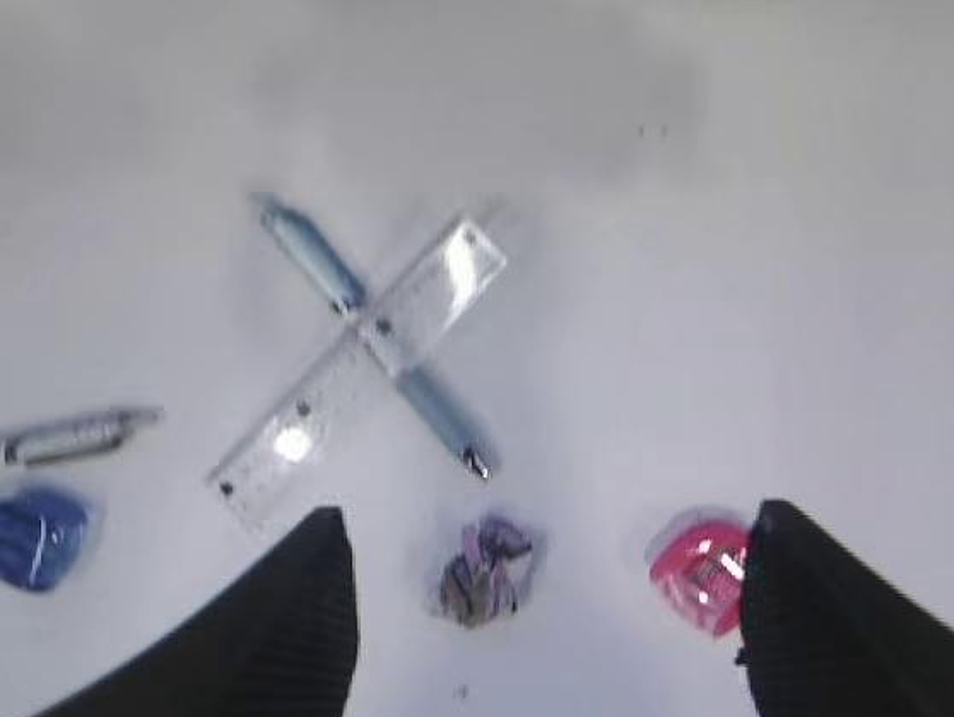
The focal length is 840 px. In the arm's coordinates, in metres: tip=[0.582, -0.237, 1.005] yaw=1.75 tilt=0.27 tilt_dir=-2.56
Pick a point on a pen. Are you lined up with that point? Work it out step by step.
Pen: pixel (298, 237)
Going straight down, the gripper lands at: (589, 319)
Offset right in the picture ≈ -0.115 m
Offset up in the picture ≈ 0.031 m
Picture right, in the arm's axes = (cos(yaw), sin(yaw)) = (cos(1.75), sin(1.75)) = (-0.178, 0.984)
Picture up, in the arm's axes = (-sin(yaw), cos(yaw)) = (-0.984, -0.178)
Move = offset right × picture right + offset up × picture up = -0.115 × (-0.178, 0.984) + 0.031 × (-0.984, -0.178) = (-0.010, -0.119) m
New position = tip + move = (0.582, -0.237) + (-0.010, -0.119) = (0.572, -0.356) m
Length of the move = √((-0.010)² + (-0.119)²) = 0.119 m
Lined up (within 0.02 m)? 0.119 ≥ 0.02, so no
